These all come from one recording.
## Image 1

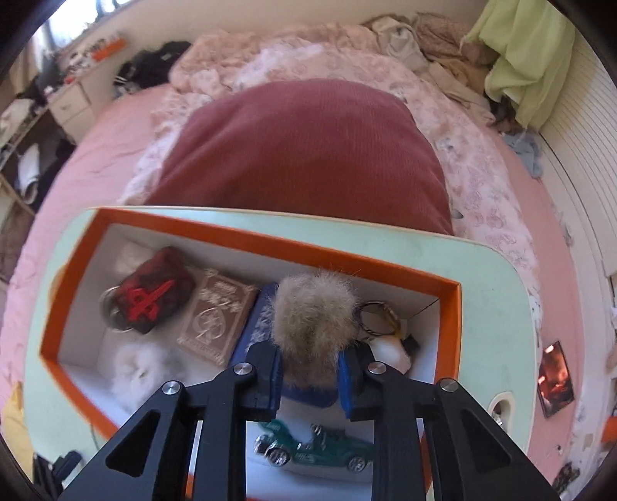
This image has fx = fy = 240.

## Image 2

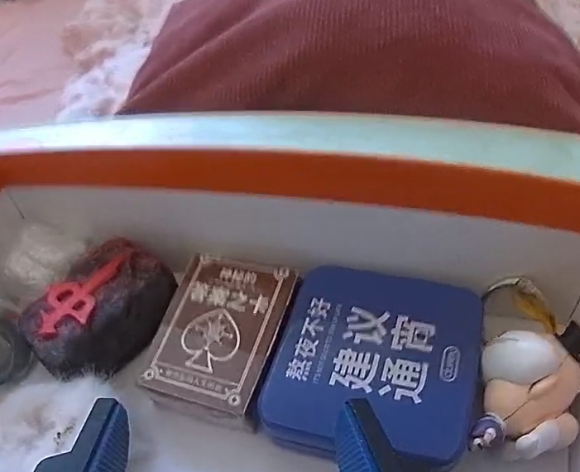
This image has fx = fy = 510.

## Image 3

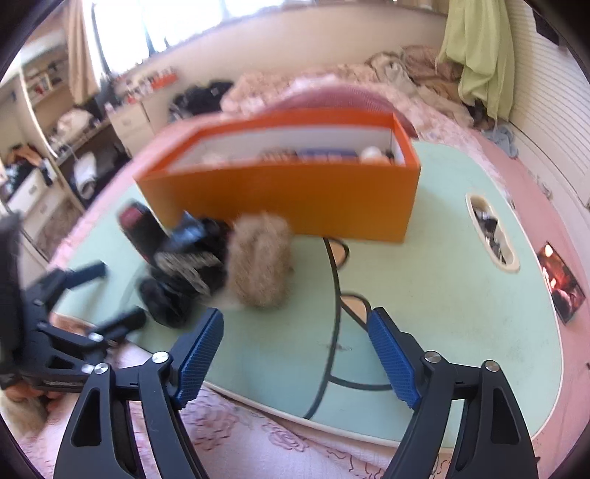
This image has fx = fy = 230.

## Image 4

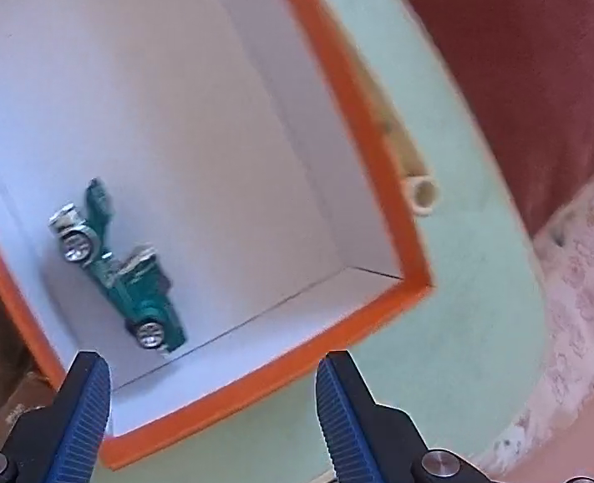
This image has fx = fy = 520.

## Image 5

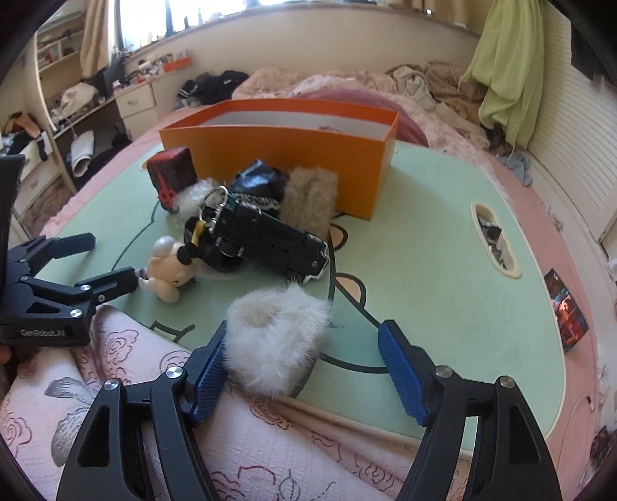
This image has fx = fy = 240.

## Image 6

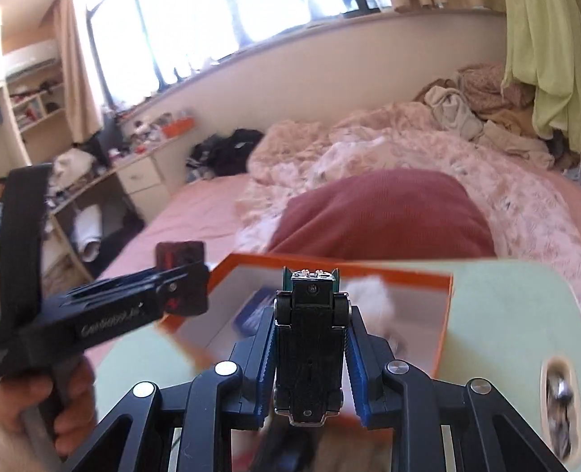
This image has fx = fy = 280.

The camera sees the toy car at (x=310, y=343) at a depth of 0.096 metres.
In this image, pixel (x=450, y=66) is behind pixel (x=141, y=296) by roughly 0.680 metres.
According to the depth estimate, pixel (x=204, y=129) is 1.419 metres from the camera.
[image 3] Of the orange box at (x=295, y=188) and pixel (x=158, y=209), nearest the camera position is the orange box at (x=295, y=188).
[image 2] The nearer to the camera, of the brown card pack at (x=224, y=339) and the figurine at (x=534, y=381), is the figurine.
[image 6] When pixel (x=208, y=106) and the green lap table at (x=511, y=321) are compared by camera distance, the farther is pixel (x=208, y=106).
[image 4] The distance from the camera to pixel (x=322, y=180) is 0.198 metres.
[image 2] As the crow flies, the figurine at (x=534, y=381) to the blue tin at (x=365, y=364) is 0.052 metres.
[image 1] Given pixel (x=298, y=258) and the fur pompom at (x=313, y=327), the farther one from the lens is pixel (x=298, y=258).
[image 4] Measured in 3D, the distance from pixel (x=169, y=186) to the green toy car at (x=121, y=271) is 0.037 metres.
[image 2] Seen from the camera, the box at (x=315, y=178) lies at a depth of 0.156 metres.
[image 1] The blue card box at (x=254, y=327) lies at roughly 0.126 metres from the camera.
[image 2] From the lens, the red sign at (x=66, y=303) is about 0.168 metres away.
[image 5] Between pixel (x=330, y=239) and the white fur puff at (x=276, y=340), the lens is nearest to the white fur puff at (x=276, y=340).
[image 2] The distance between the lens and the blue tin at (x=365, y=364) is 0.143 metres.
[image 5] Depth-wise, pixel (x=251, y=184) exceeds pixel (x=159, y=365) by 0.040 metres.
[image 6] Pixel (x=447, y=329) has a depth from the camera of 0.213 metres.
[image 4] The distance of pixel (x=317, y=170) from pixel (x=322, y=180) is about 0.004 metres.
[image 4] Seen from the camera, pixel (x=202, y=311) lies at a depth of 0.195 metres.
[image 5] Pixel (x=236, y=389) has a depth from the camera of 0.083 metres.
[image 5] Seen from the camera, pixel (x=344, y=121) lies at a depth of 0.233 metres.
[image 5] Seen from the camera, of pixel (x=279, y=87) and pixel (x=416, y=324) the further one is pixel (x=279, y=87).
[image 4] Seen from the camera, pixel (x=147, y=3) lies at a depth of 0.183 metres.
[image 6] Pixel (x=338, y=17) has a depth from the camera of 0.908 metres.
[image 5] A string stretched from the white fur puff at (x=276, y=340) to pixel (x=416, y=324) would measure 0.078 metres.
